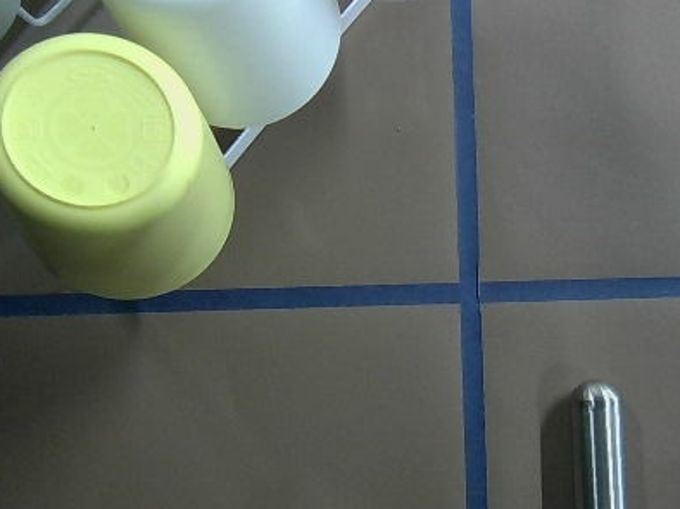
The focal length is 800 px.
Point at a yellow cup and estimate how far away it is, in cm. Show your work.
Pixel: (104, 156)
Endpoints: (18, 216), (200, 114)
Apparent size = √((200 - 18)² + (216 - 114)²) = 209 px
Actual size ≈ 5.6 cm
Depth = focal length × actual size / apparent size = 800 × 5.6 / 209 = 21.4 cm
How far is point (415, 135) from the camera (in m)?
0.379
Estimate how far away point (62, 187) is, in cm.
21.5
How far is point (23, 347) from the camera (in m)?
0.367
